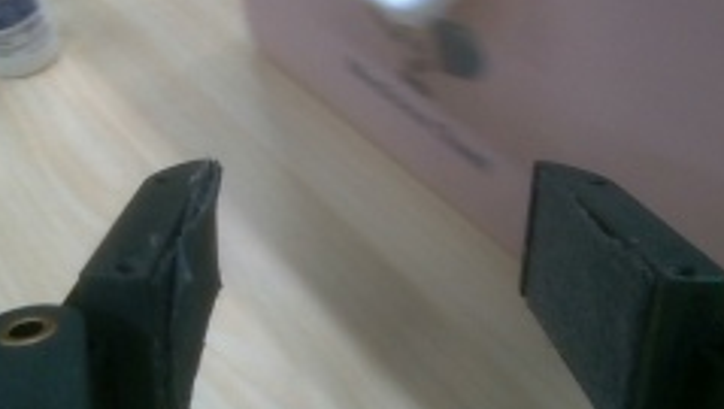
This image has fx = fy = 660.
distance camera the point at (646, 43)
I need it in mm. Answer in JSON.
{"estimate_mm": 125}

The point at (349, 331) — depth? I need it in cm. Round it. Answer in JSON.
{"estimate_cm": 19}

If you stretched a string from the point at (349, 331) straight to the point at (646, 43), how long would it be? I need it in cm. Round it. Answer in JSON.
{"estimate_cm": 11}

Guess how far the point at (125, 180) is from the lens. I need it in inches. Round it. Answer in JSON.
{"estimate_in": 9}

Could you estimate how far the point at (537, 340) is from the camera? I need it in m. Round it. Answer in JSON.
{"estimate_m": 0.19}

